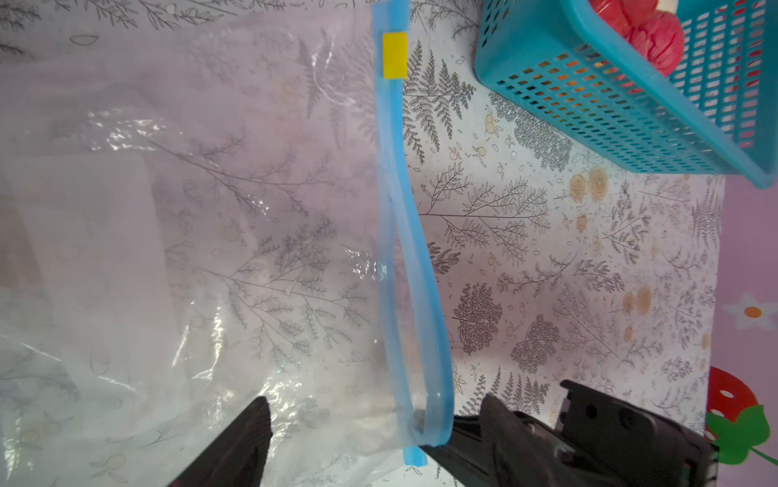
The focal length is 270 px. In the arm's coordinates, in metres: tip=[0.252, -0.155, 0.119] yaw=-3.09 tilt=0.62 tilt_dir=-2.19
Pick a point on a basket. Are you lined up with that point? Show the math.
Basket: pixel (693, 122)
Spot straight below the gripper: (311, 332)
Error right in the image ≈ 0.248 m
Error up in the image ≈ 0.140 m
Image right, in the arm's axes = (cos(yaw), sin(yaw)) = (cos(-3.09), sin(-3.09)) = (-0.999, -0.052)
Image up, in the arm's axes = (-sin(yaw), cos(yaw)) = (0.052, -0.999)
Move = error right · image right + error up · image up = 0.248 · (-0.999, -0.052) + 0.140 · (0.052, -0.999) = (-0.240, -0.153) m
New position = tip + move = (0.252, -0.155) + (-0.240, -0.153) = (0.012, -0.308) m
Distance to move = √((-0.240)² + (-0.153)²) = 0.285 m
Lined up (within 0.02 m)? 0.285 ≥ 0.02, so no
